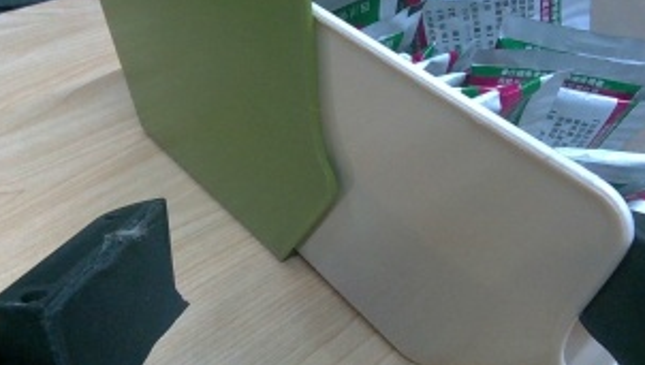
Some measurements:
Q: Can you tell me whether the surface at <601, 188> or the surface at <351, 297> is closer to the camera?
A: The surface at <601, 188>.
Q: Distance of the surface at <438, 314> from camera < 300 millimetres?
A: Yes.
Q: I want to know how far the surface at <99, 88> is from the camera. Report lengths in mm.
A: Approx. 285 millimetres.
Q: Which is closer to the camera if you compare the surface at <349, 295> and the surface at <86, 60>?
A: The surface at <349, 295>.
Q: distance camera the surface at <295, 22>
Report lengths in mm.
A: Approx. 115 millimetres.
